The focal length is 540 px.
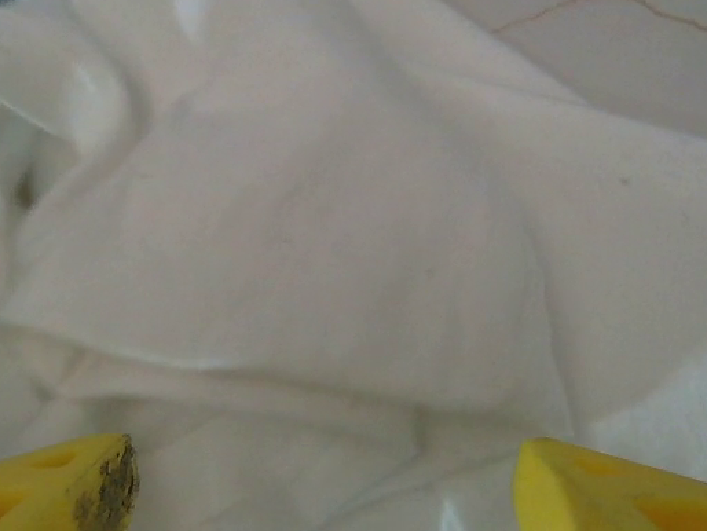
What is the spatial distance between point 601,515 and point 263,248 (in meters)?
0.079

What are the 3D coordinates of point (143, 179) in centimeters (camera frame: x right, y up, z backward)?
(-4.9, 2.0, -12.2)

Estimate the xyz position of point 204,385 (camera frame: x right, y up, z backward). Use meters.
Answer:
(-0.032, -0.026, -0.115)

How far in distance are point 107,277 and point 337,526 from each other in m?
0.090

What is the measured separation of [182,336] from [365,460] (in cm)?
6.1

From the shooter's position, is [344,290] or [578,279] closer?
[344,290]

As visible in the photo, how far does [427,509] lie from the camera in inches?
5.49

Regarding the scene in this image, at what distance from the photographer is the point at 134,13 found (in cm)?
14.7

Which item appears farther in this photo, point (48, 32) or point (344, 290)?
point (48, 32)

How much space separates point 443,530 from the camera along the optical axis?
137 millimetres

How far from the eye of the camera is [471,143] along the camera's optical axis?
6.31 inches

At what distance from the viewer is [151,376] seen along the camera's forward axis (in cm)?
11.6

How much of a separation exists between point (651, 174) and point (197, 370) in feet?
0.395

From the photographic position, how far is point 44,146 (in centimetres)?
16.0

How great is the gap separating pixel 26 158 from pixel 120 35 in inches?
1.93

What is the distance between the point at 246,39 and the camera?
0.140 m

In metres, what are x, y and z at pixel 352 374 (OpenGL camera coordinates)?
(0.000, -0.023, -0.116)

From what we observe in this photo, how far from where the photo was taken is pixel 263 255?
0.389ft

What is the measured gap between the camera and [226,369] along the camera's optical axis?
0.366 ft

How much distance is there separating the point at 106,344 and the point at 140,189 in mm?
36

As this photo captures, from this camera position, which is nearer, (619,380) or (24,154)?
(619,380)
